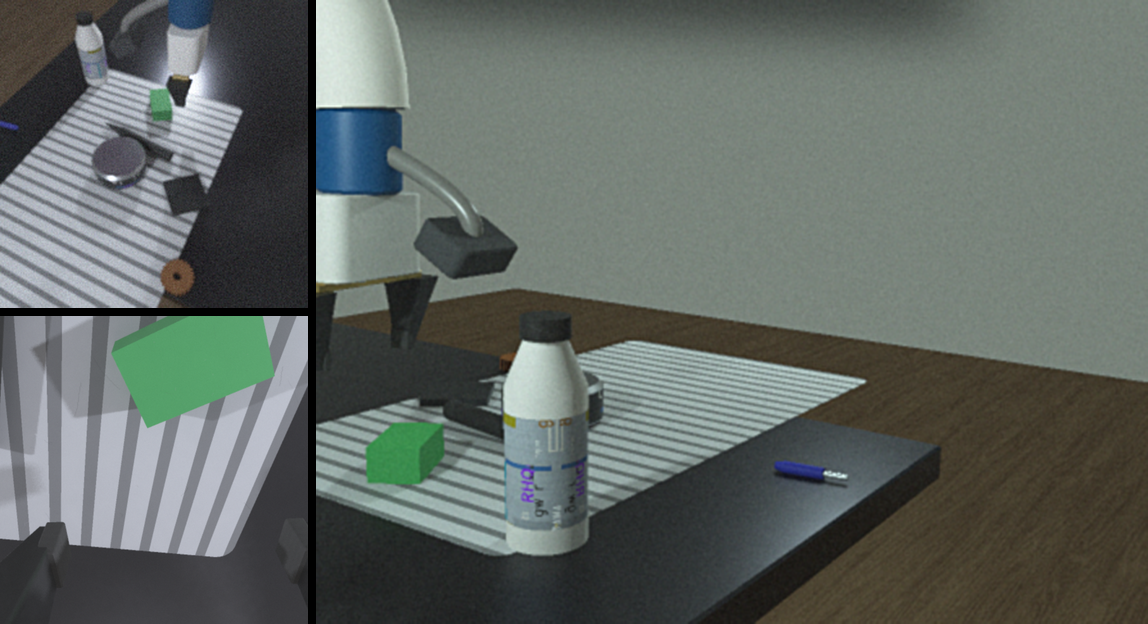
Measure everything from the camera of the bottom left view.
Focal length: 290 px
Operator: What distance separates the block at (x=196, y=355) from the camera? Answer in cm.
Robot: 11.8 cm
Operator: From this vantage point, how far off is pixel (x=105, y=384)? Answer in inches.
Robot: 5.9 in
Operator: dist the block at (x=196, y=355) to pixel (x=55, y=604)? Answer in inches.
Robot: 9.1 in
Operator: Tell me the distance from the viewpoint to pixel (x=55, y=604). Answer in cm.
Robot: 25.1 cm
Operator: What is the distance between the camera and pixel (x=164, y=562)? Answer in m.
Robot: 0.227 m
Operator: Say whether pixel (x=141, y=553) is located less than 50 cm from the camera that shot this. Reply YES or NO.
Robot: YES
